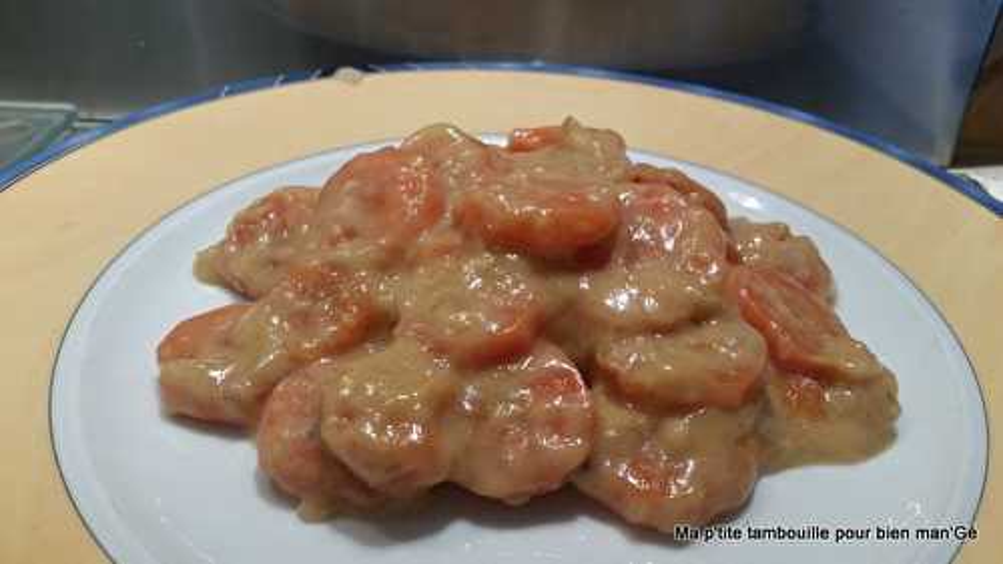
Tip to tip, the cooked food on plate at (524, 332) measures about 14.0 cm.
